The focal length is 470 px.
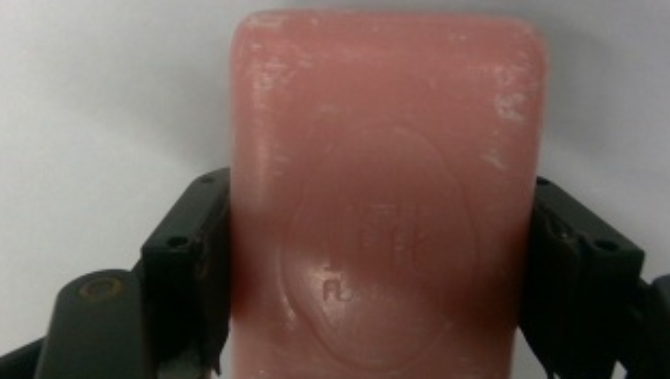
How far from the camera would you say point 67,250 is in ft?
0.402

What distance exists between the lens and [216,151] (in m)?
0.116

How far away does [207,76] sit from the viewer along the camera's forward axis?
11.1 centimetres

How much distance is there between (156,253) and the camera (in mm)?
64

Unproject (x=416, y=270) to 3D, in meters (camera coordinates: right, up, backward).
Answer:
(0.012, -0.012, -0.072)

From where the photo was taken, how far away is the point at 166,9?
0.106 meters

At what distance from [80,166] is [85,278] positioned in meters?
0.062

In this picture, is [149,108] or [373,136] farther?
[149,108]

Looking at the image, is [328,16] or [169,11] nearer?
[328,16]

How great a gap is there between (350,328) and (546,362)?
0.103 ft

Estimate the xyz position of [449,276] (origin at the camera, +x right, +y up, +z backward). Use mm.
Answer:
(17, -13, -72)

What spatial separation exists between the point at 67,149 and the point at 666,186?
0.150 metres

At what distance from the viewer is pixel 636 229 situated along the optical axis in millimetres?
122

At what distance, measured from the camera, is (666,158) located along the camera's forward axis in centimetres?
11.7

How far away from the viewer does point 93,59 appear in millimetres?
109

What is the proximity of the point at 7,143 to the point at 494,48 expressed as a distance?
116 millimetres

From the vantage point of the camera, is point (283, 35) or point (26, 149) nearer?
point (283, 35)

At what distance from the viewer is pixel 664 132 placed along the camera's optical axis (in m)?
0.115

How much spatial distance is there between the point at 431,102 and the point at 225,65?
61 mm

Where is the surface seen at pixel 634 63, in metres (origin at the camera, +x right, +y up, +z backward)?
(0.070, 0.030, -0.111)

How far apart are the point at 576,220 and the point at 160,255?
63 millimetres
